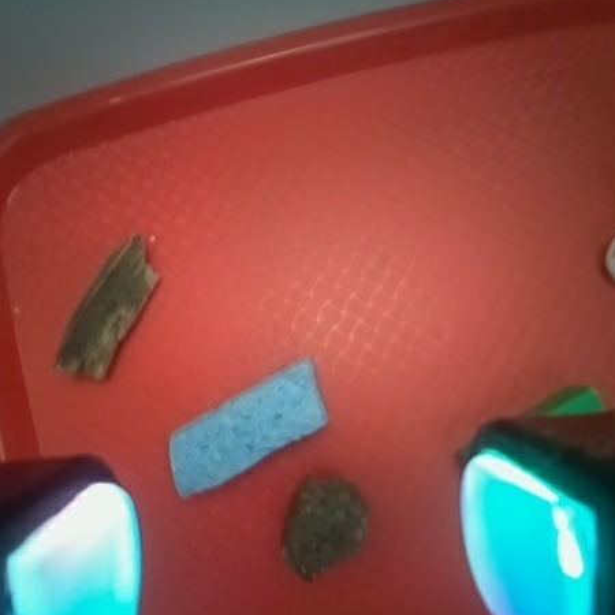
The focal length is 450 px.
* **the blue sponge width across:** 2.6 cm
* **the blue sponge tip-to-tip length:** 6.6 cm
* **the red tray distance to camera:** 21.0 cm
